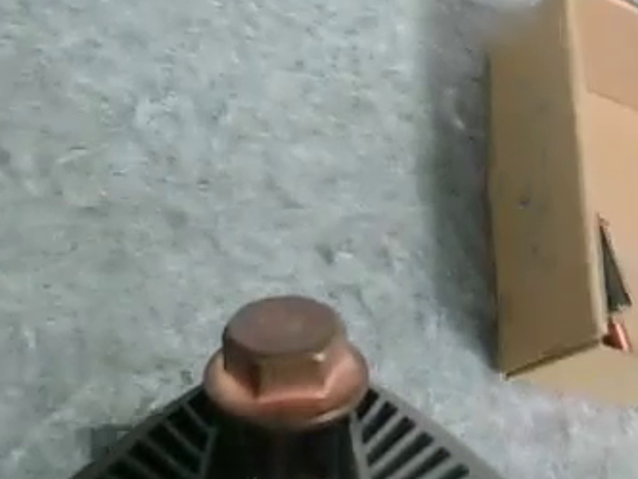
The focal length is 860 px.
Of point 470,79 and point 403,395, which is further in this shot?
point 470,79

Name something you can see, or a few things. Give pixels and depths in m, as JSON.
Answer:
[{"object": "copper bolt", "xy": [284, 376], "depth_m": 0.110}, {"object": "box", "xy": [537, 205], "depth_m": 0.318}]

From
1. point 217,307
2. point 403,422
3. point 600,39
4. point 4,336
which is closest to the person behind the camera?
point 403,422

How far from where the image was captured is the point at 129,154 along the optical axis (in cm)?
28.0

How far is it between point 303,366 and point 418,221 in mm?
221

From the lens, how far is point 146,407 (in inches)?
9.81

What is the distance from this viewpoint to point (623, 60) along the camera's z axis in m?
0.382

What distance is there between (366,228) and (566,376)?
0.088m

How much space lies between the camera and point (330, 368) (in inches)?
4.40

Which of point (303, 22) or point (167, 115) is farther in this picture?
point (303, 22)

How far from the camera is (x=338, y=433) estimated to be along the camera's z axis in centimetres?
11.3

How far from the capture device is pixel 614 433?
32.9cm

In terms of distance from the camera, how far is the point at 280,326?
0.116 meters

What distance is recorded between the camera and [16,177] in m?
0.259

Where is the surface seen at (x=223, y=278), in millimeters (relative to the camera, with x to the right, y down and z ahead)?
(-31, 13, 278)

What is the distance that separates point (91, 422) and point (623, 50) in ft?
0.893

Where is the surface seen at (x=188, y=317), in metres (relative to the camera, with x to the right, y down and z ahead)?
(-0.040, 0.024, 0.267)

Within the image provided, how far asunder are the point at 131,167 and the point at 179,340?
59 mm
